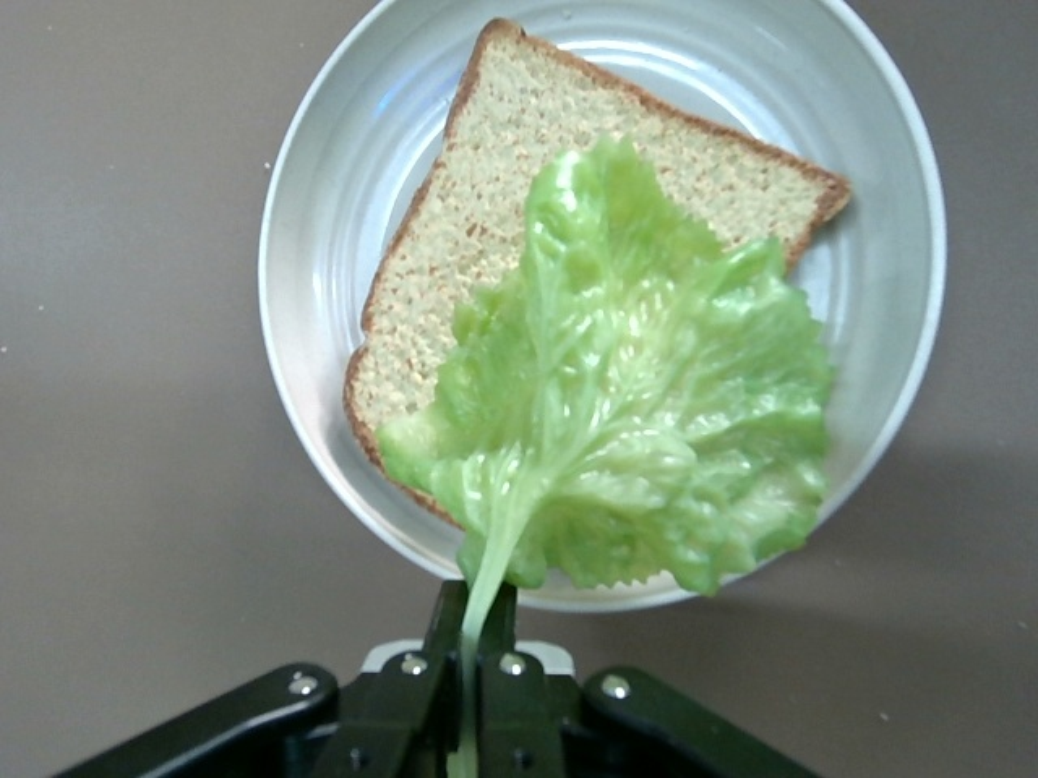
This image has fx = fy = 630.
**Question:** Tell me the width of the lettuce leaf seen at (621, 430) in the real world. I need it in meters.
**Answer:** 0.094 metres.

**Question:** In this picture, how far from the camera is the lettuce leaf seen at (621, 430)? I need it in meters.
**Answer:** 0.130 metres.

